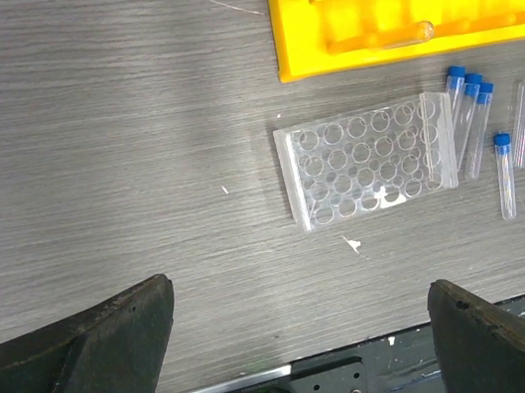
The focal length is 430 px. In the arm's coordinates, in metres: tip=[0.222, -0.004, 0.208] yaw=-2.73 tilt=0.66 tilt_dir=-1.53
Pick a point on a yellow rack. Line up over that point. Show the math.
Yellow rack: pixel (342, 29)
Going straight down, the gripper lands at: (233, 189)
Offset right in the image ≈ 0.080 m
Offset up in the image ≈ 0.116 m
Image right, in the arm's axes = (cos(yaw), sin(yaw)) = (cos(-2.73), sin(-2.73)) = (-0.916, -0.400)
Image up, in the arm's axes = (-sin(yaw), cos(yaw)) = (0.400, -0.916)
Move = offset right · image right + offset up · image up = 0.080 · (-0.916, -0.400) + 0.116 · (0.400, -0.916) = (-0.027, -0.138) m
Target = tip + move = (0.222, -0.004) + (-0.027, -0.138) = (0.195, -0.142) m
Distance to move = √((-0.027)² + (-0.138)²) = 0.141 m
Lined up before the move (within 0.02 m)? 0.141 ≥ 0.02, so no
